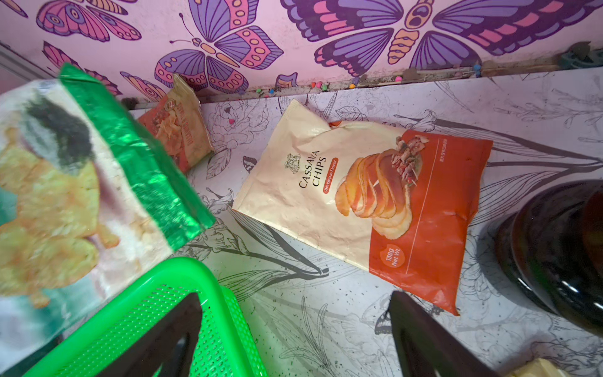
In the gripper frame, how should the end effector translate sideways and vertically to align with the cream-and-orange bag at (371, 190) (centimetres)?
9.8 cm to the right, then 4.3 cm down
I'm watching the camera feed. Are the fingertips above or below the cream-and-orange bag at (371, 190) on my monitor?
Below
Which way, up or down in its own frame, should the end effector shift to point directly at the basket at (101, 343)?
Down
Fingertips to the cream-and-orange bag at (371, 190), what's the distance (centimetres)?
Roughly 21.5 cm
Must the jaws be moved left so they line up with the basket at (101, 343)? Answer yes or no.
Yes
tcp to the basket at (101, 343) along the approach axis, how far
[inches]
Roughly 3.5 in
